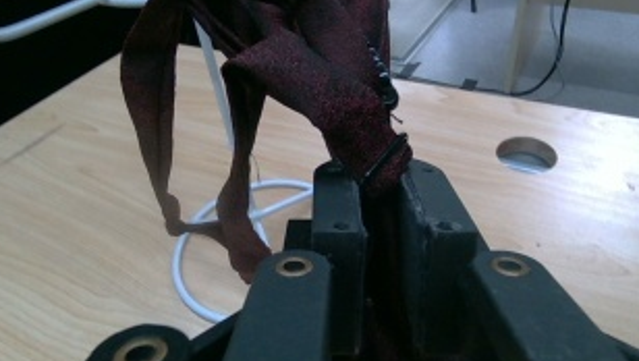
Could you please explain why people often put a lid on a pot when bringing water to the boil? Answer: A lid keeps heat in, so the water boils sooner and less energy is used.
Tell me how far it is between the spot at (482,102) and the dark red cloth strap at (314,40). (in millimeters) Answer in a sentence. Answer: From the spot at (482,102) to the dark red cloth strap at (314,40) it is 363 millimetres.
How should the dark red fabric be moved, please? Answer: Gently, without snagging its loops
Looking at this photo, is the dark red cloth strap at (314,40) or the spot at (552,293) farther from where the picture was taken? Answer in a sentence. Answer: Of the dark red cloth strap at (314,40) and the spot at (552,293), the more remote from the camera is the dark red cloth strap at (314,40).
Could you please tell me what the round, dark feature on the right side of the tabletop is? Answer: A hole in the tabletop
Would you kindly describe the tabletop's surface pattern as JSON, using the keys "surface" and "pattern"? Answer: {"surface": "tabletop", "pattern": "light wood grain"}
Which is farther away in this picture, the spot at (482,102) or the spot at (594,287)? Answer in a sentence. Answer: Of the spot at (482,102) and the spot at (594,287), the one with the larger depth is the spot at (482,102).
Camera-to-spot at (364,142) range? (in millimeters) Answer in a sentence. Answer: From where the picture was taken, the spot at (364,142) is about 95 millimetres away.
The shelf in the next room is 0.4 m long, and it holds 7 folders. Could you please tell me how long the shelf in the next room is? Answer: 0.4 m
